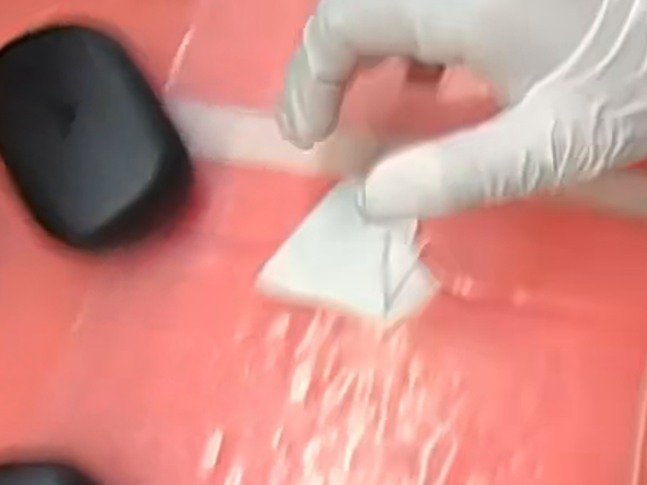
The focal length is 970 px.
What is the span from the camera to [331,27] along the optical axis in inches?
10.23

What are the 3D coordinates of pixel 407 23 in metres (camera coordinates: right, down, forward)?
(0.023, -0.059, 0.257)

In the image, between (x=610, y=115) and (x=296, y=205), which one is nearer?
(x=610, y=115)

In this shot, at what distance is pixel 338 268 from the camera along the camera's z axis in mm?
331

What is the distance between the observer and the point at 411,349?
32.2 cm

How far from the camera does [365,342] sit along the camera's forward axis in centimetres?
32.5

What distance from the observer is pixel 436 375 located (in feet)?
1.046

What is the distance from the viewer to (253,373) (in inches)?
12.98

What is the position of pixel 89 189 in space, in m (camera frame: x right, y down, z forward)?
(-0.075, -0.018, 0.329)

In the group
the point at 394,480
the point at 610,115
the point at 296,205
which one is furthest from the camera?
the point at 296,205

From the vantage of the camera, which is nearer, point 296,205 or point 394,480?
point 394,480

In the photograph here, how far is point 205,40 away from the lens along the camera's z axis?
0.377 m

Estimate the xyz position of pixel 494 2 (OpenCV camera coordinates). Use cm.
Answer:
(4.6, -6.5, 25.5)

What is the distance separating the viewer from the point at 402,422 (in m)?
0.316

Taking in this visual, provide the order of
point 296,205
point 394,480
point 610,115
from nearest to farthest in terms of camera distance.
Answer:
point 610,115 < point 394,480 < point 296,205

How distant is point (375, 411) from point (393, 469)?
0.019 meters

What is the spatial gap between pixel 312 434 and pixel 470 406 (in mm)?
52

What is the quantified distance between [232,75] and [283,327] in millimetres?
100

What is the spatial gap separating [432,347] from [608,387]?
0.199 ft

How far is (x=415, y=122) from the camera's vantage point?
1.148 ft

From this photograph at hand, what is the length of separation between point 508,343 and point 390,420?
0.046m

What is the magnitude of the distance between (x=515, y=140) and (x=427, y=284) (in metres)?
0.088

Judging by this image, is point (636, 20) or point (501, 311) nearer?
point (636, 20)
